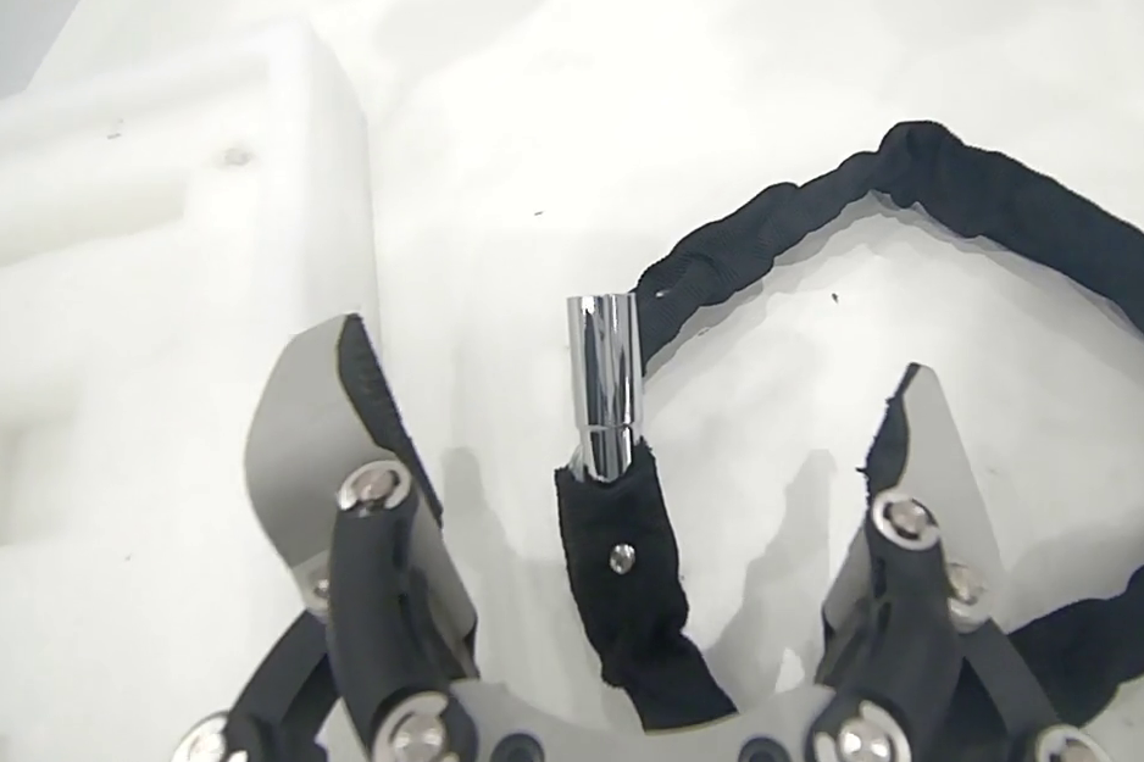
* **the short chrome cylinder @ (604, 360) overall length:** 41 mm.
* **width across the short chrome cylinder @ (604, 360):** 15 mm.
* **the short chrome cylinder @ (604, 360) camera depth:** 125 mm.
